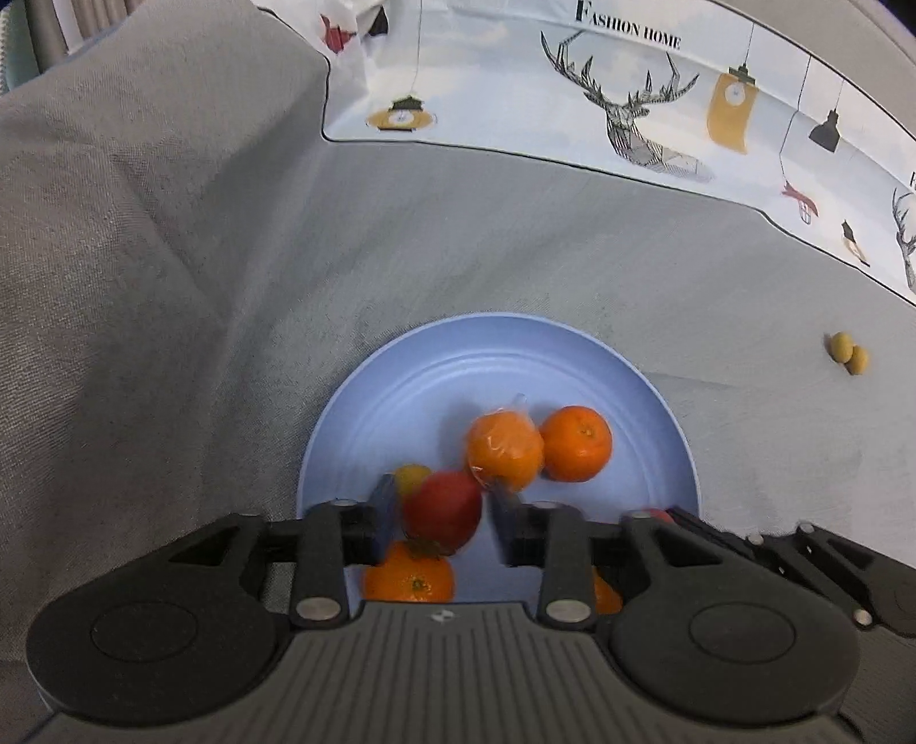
Q1. Compute the depth of the blue plate at pixel column 408, row 404 in camera coordinates. [cm] Roughly is fine. Return JSON.
A1. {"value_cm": 21}

Q2. Tell me if the red tomato at pixel column 443, row 513 would slide into a 1 cm opening without touching the sides. Return JSON.
A2. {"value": false}

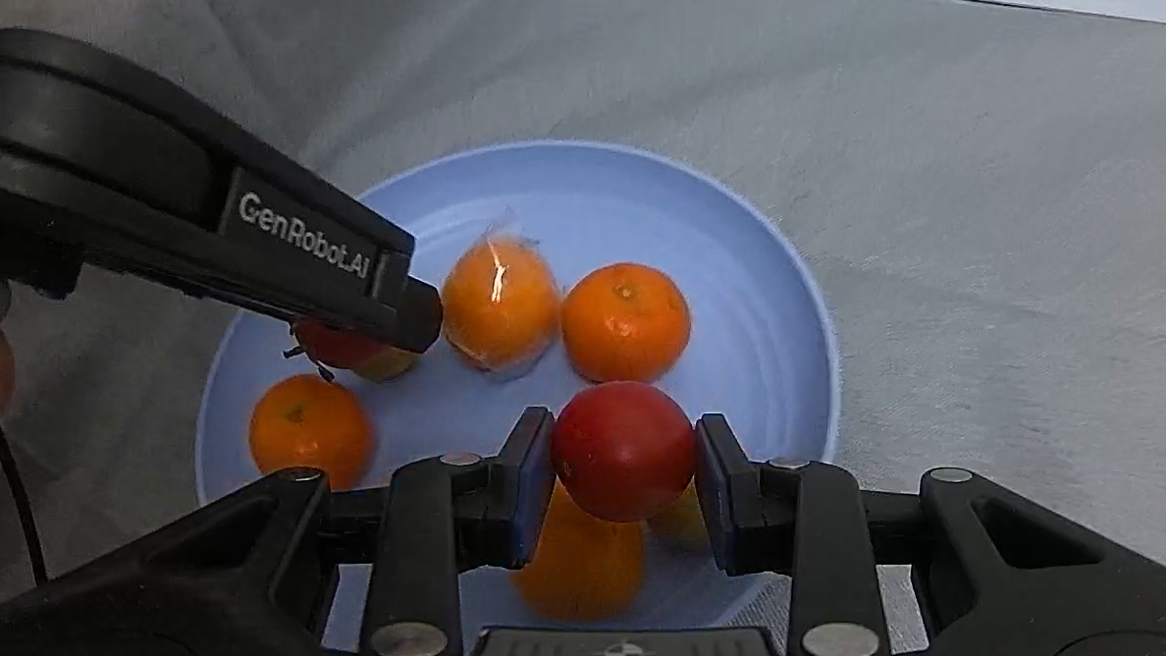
Q3. Compute the depth of the blue plate at pixel column 762, row 364 in camera coordinates. [cm] Roughly is fine. Return JSON.
A3. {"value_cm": 21}

